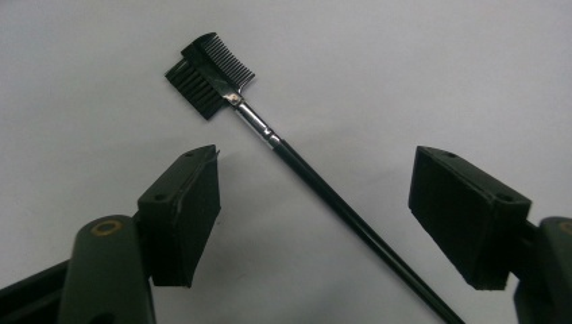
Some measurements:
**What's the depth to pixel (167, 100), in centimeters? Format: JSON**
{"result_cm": 11.3}

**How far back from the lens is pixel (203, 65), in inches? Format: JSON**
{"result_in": 4.4}

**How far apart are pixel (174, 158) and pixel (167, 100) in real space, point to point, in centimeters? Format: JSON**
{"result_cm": 2.3}

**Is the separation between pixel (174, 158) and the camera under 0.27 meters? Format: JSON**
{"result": true}

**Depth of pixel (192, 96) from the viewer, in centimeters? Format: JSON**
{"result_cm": 11.3}

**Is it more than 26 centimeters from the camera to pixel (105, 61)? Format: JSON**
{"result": false}

